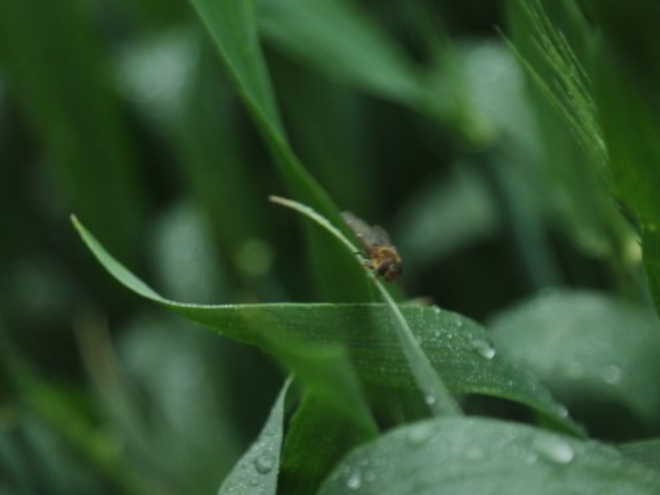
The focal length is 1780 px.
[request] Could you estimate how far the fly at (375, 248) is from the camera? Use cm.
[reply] It's about 19.9 cm away.
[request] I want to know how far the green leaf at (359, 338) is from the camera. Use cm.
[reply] Roughly 18.8 cm.
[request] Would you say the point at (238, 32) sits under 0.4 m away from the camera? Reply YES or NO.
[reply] YES.
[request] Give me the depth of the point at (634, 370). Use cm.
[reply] Roughly 23.8 cm from the viewpoint.
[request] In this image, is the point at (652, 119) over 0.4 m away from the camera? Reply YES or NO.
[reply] NO.
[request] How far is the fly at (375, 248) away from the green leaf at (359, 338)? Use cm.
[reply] Best guess: 1.4 cm.
